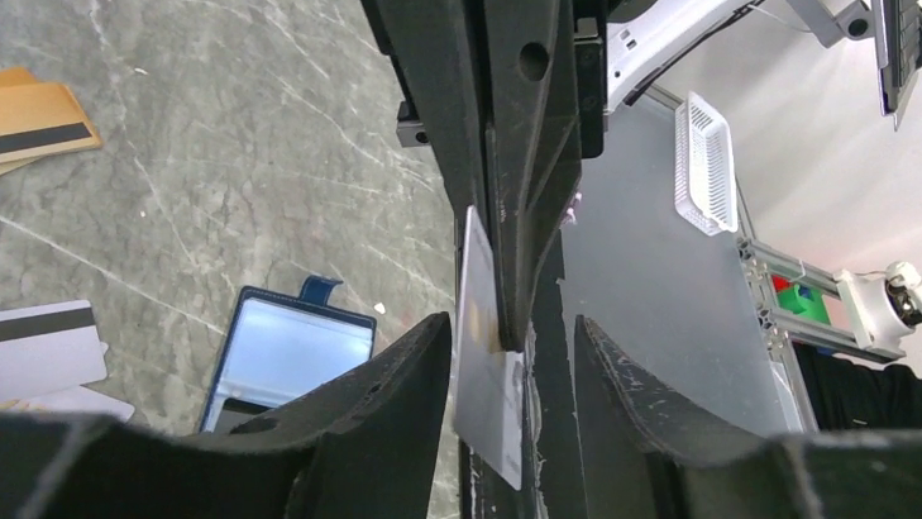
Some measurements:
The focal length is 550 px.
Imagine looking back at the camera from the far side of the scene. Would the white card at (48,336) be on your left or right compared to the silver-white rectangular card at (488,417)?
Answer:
right
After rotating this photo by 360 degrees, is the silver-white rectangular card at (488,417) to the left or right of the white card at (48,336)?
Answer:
right
